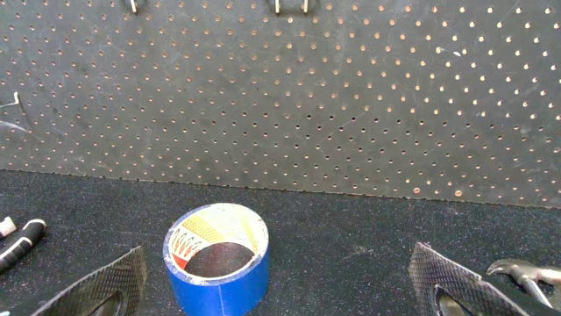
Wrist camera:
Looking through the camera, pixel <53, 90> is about 36.5 cm away.
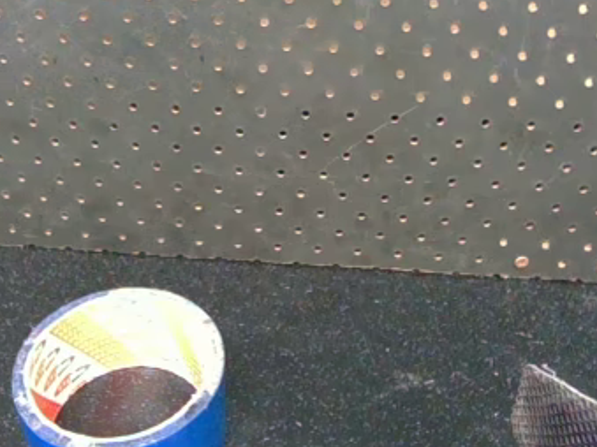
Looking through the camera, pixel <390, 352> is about 32.4 cm away.
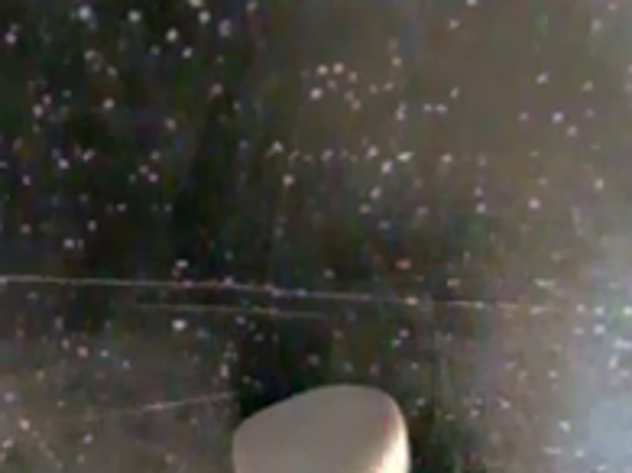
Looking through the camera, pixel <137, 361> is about 8.5 cm away.
